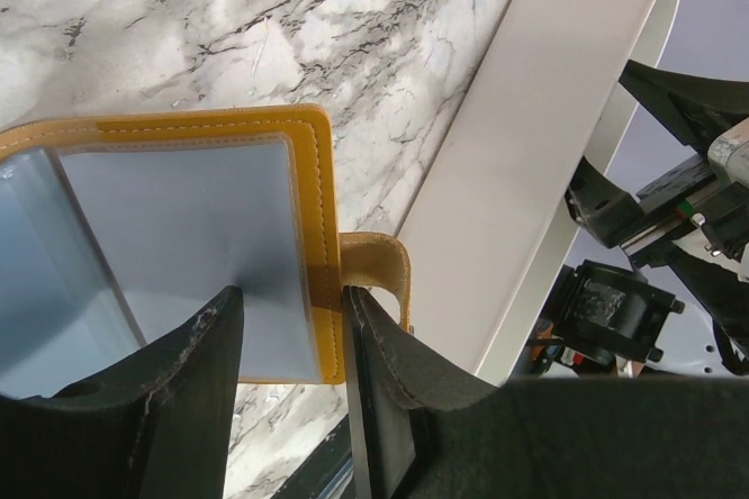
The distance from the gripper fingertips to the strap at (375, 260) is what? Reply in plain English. Estimated at 2.7 centimetres.
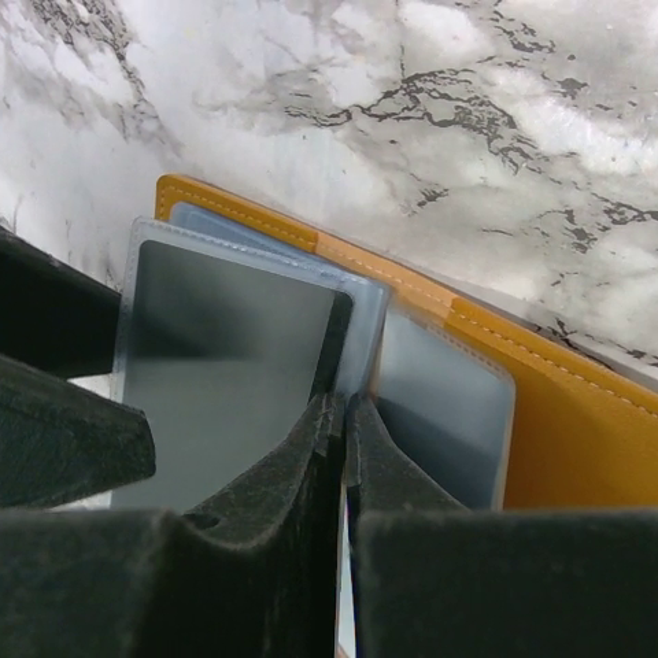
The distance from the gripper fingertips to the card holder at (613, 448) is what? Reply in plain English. Estimated at 6.3 centimetres.
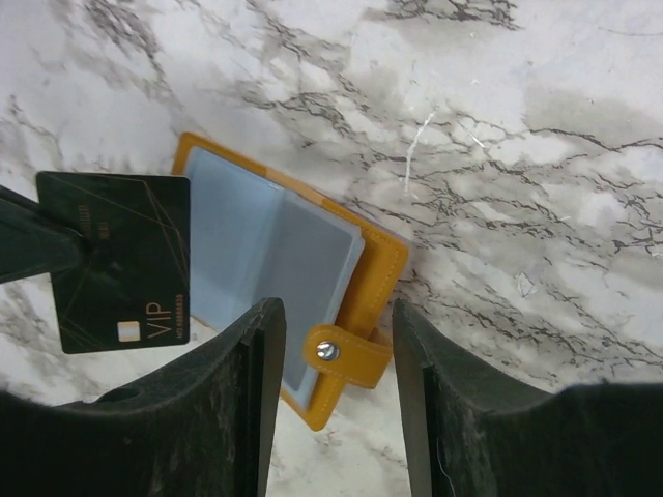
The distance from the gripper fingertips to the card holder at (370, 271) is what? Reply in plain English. Estimated at 5.7 centimetres.
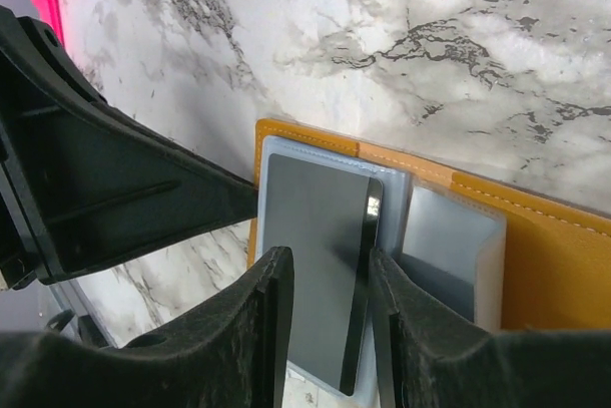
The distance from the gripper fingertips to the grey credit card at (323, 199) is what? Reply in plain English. Estimated at 2.3 centimetres.
